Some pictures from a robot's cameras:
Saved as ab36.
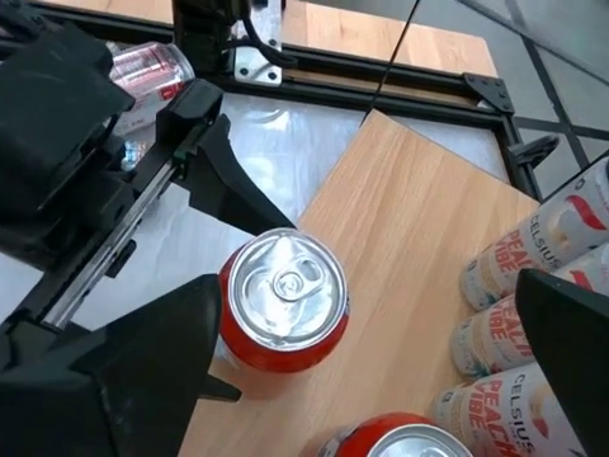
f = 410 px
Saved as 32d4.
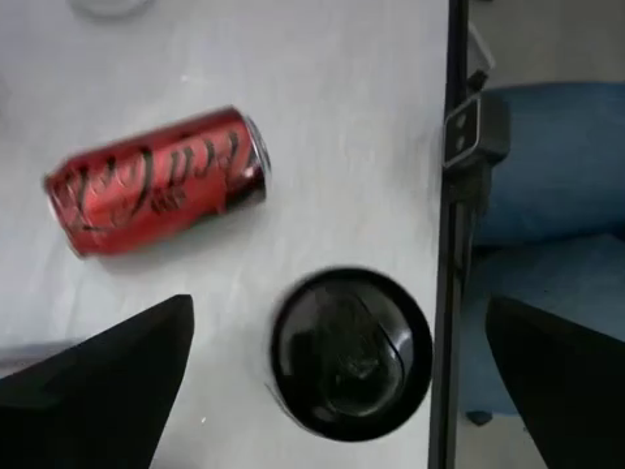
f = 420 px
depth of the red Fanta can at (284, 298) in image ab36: 18 cm
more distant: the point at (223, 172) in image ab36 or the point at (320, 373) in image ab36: the point at (320, 373) in image ab36
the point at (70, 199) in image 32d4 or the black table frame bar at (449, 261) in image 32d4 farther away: the black table frame bar at (449, 261) in image 32d4
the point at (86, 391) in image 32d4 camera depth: 6 cm
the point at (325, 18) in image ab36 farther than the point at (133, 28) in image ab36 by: 11 cm
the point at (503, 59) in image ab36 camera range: 207 cm
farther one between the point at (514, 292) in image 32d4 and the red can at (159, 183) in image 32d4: the point at (514, 292) in image 32d4
